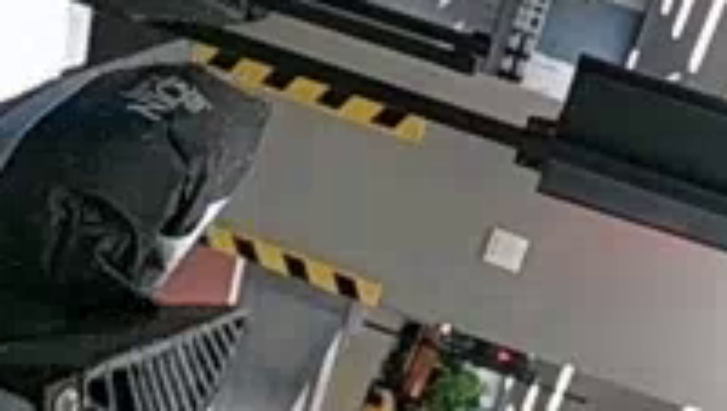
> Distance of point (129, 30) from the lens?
approximately 221 cm
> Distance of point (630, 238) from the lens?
approximately 236 cm
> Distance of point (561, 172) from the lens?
approximately 167 cm
